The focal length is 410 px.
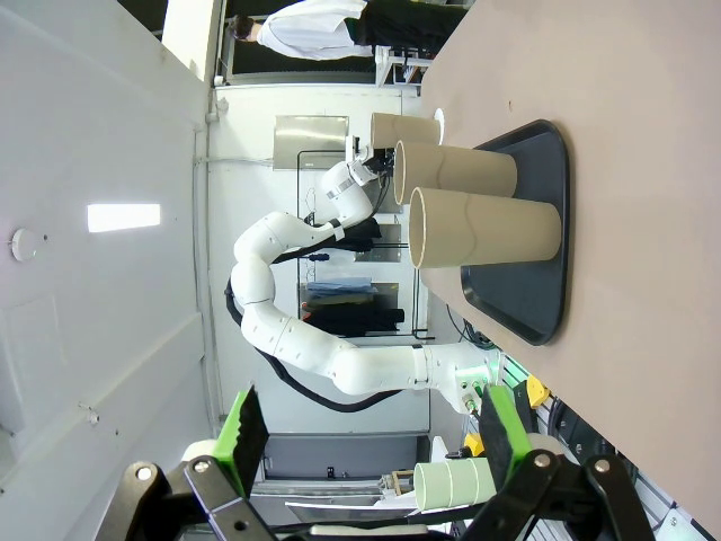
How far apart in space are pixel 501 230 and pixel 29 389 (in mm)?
2129

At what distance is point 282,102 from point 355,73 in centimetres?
86.1

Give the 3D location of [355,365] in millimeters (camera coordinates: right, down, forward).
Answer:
(-25, 189, 911)

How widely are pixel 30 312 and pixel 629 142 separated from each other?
226.0cm

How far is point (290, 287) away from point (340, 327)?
28.10 inches

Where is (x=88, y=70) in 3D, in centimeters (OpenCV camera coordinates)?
(-169.6, -129.0, 184.4)

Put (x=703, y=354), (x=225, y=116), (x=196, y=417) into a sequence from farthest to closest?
(x=225, y=116) > (x=196, y=417) > (x=703, y=354)

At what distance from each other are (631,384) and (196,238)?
13.636 ft

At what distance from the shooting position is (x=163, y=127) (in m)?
3.063

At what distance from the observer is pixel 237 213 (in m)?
4.172

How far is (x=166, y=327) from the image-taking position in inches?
125.33

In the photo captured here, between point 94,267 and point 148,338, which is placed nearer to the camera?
point 94,267

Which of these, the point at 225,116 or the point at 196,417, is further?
the point at 225,116

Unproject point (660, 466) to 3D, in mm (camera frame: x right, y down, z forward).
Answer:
(230, 144, 237)

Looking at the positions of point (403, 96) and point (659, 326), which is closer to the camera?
point (659, 326)

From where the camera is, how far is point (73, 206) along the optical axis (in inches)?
74.88

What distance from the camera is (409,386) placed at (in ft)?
3.153

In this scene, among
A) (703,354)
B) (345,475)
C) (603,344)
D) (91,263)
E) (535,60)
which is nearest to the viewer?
(703,354)

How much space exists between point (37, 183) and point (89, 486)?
1.710m

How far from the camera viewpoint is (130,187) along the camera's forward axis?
2569 mm

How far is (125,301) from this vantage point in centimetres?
253.2

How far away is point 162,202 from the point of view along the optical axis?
3.134 meters

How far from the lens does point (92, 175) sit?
2077 mm
